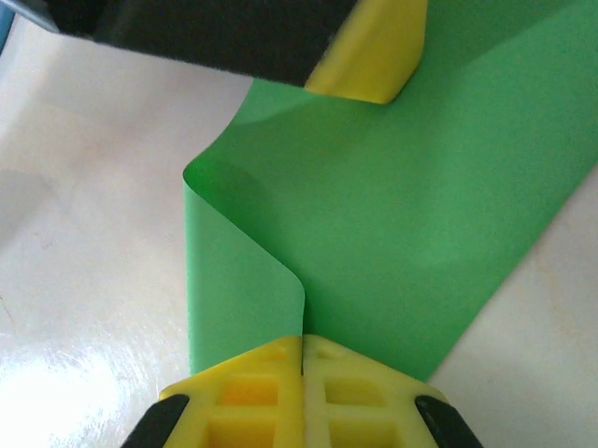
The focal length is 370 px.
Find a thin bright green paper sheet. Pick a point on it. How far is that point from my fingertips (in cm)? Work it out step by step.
Where the fingertips would meet: at (302, 355), depth ≈ 9.4 cm
Thin bright green paper sheet: at (402, 207), depth ≈ 9.3 cm
Forward = object depth - fingertip depth = 9.3 - 9.4 = -0.1 cm
Right of the fingertips ≈ 2.5 cm
Down from the fingertips ≈ -3.8 cm
Straight-line distance = sqrt(forward^2 + right^2 + down^2) = sqrt((-0.1)^2 + 2.5^2 + (-3.8)^2) = 4.5 cm
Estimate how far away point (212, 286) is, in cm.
12.3
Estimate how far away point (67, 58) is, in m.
0.217
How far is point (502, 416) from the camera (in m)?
0.075
